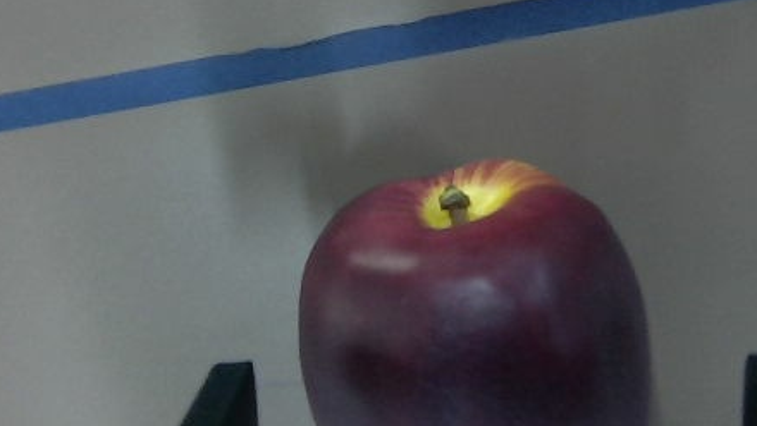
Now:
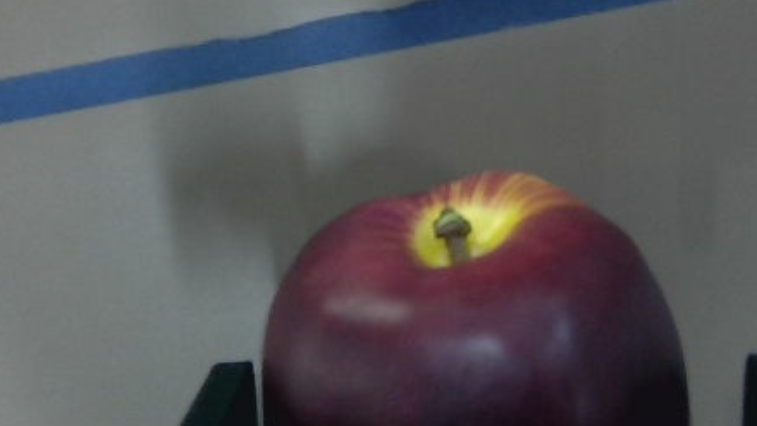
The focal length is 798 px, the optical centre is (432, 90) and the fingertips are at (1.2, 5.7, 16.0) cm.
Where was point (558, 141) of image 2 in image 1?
[548, 136]
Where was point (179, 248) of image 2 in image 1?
[230, 225]
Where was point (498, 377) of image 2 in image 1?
[489, 308]
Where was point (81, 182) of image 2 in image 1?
[149, 170]
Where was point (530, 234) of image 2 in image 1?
[517, 204]
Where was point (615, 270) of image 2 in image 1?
[585, 231]
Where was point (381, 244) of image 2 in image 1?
[395, 213]
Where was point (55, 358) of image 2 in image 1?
[119, 321]
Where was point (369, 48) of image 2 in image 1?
[388, 57]
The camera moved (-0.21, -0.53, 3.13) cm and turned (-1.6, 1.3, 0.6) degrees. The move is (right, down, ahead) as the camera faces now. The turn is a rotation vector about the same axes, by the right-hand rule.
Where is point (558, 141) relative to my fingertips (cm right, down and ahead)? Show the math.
Match in image 1: (548, 136)
Lens distortion: small
Without the rotation = (548, 136) rotated by (1.6, -1.3, -0.6) degrees = (530, 112)
Shift in y = 112 - 141 = -29 px
Pixels from centre = 112 - 90 = 22 px
Depth = (focal length * move down - pixels from centre * move ahead) / shift = (798 * (-0.53) - 22 * 3.13) / (-29) = (-422.94 - 68.86) / (-29) = -491.8 / (-29) = 17.0 cm
Right of the camera = (x - centre x) * depth / focal length = (558 - 432) * 17.0 / 798 = 2.7 cm
Down from the camera = (y - centre y) * depth / focal length = (141 - 90) * 17.0 / 798 = 1.1 cm
From the fingertips = (right, down, depth) - fingertips = (2.7, 1.1, 17.0) - (1.2, 5.7, 16.0) = (1.5, -4.6, 1.0) cm
Is that point where the fingertips would close? no
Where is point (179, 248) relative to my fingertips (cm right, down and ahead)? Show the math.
Match in image 1: (230, 225)
Lens distortion: small
Without the rotation = (230, 225) rotated by (1.6, -1.3, -0.6) degrees = (213, 205)
Shift in y = 205 - 248 = -43 px
Pixels from centre = 205 - 90 = 115 px
Depth = (focal length * move down - pixels from centre * move ahead) / shift = (798 * (-0.53) - 115 * 3.13) / (-43) = (-422.94 - 359.95) / (-43) = -782.89 / (-43) = 18.2 cm
Right of the camera = (x - centre x) * depth / focal length = (179 - 432) * 18.2 / 798 = -5.8 cm
Down from the camera = (y - centre y) * depth / focal length = (248 - 90) * 18.2 / 798 = 3.6 cm
From the fingertips = (right, down, depth) - fingertips = (-5.8, 3.6, 18.2) - (1.2, 5.7, 16.0) = (-7.0, -2.1, 2.2) cm
Is that point where the fingertips would close? no
